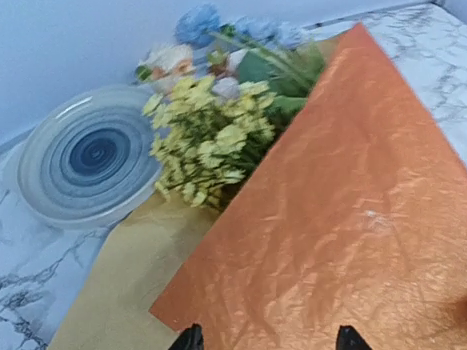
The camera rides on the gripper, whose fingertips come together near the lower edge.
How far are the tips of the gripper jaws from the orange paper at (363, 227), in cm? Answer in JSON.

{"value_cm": 16.3}

